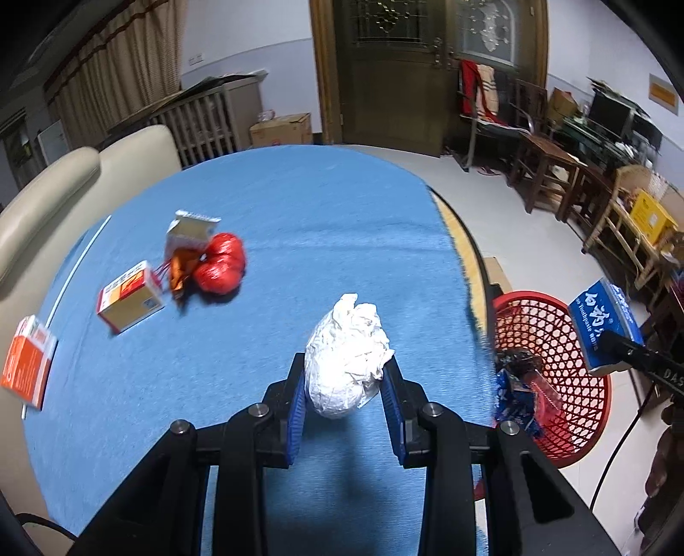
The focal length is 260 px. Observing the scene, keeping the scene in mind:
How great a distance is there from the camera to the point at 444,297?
244 millimetres

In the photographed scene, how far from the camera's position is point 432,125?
72.81 inches

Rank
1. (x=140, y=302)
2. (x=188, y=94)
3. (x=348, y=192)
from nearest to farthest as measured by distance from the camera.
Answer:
(x=140, y=302)
(x=348, y=192)
(x=188, y=94)

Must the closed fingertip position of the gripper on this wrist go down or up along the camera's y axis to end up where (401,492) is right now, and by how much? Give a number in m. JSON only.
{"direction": "down", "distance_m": 0.101}

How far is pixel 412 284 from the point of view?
257mm

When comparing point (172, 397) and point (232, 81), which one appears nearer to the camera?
point (172, 397)

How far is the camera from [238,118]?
5.216ft

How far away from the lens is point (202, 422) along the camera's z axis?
0.176m

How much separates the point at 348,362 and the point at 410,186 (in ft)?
1.239

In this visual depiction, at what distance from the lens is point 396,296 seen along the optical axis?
24.9 centimetres

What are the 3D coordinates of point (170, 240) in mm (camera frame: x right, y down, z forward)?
(-168, -52, 216)

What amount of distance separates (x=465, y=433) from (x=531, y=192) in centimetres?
191.7

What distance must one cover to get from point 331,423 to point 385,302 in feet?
0.399

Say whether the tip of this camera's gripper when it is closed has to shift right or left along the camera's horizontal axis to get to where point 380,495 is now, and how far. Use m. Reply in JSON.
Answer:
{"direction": "right", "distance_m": 0.027}

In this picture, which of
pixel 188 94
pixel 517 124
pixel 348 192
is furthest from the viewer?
pixel 517 124

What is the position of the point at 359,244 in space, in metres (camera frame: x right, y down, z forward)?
(0.022, -0.057, 0.302)

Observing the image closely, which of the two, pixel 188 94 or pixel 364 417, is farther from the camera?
pixel 188 94

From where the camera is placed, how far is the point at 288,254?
300mm

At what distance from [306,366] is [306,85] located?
2582 millimetres

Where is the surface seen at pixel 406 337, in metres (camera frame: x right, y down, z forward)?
(0.056, 0.038, 0.219)

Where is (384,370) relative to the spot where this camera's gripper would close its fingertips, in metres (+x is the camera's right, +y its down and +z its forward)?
(0.018, -0.004, -0.030)

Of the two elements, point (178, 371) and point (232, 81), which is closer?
point (178, 371)

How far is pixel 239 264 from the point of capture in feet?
0.870

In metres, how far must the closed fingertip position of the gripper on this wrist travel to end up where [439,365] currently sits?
0.109

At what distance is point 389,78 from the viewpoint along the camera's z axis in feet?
5.371

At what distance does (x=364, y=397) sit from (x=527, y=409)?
0.309 meters

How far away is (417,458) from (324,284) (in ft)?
0.703
